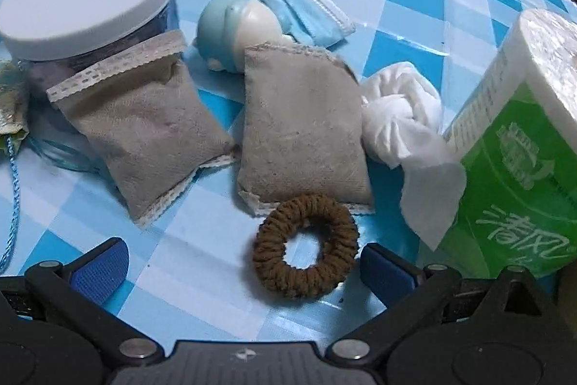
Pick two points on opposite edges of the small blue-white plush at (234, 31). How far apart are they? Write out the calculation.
Physical size ~ 4.6 cm
Edges: (199, 52), (271, 10)
Size in the image = sqrt((271 - 199)**2 + (52 - 10)**2) = 83 px
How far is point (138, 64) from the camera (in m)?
0.149
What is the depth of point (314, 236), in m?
0.157
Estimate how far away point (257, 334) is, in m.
0.133
